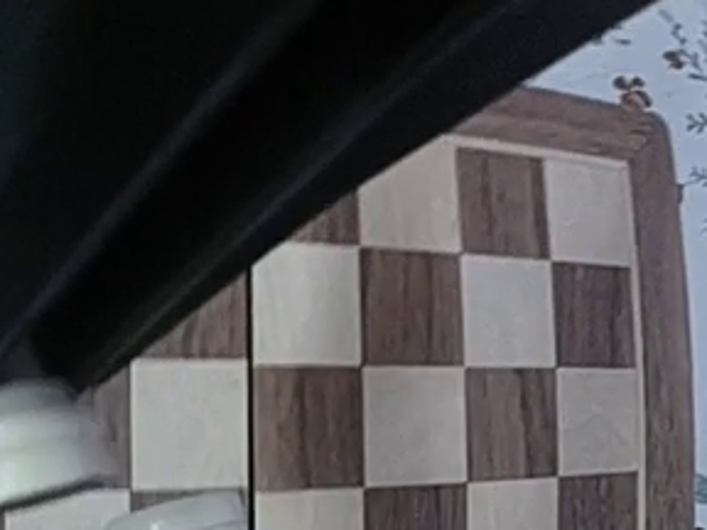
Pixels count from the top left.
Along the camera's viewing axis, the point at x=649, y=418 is 24.0 centimetres out.
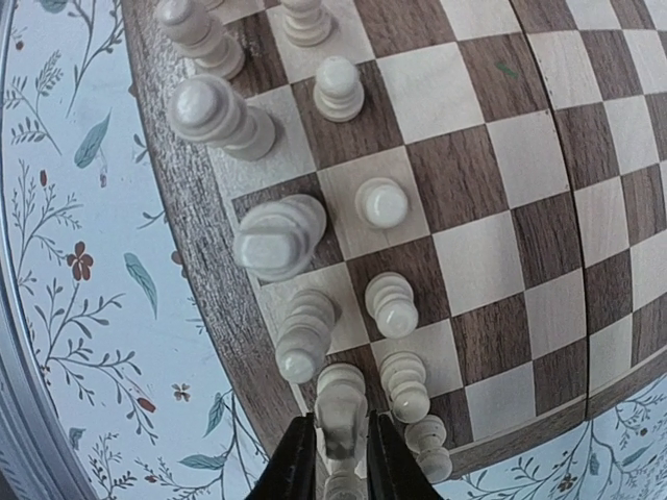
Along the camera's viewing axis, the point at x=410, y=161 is 11.1 centimetres out.
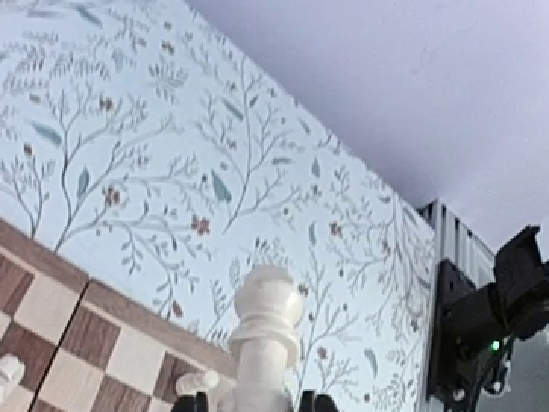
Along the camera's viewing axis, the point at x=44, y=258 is 27.1 centimetres out.
